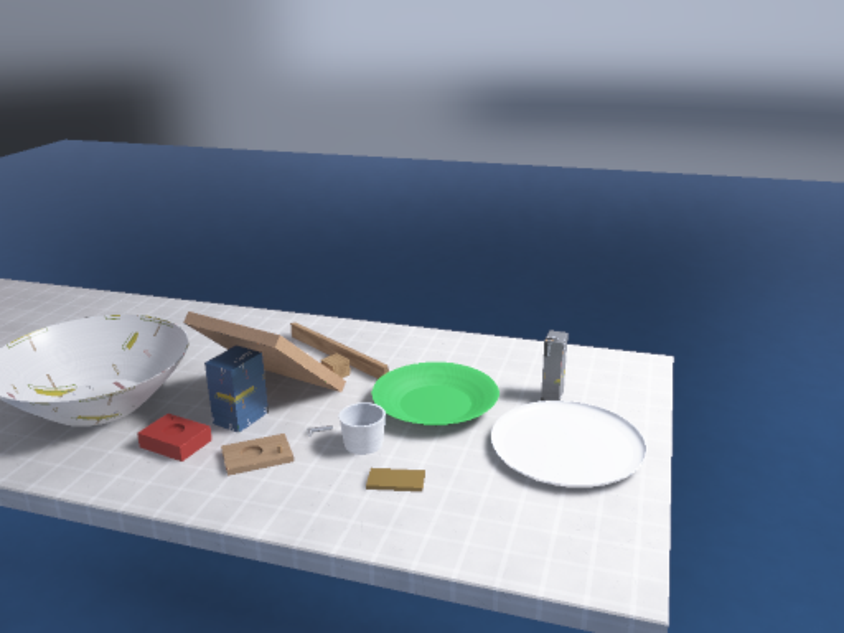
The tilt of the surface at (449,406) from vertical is 90 degrees.
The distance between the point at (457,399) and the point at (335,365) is 185 millimetres.
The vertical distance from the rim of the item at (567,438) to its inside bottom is 10 millimetres.
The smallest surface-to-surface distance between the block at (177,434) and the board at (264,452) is 28 millimetres.
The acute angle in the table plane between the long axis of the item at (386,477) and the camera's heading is 84 degrees.
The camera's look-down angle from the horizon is 24 degrees.
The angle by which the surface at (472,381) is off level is 29 degrees.
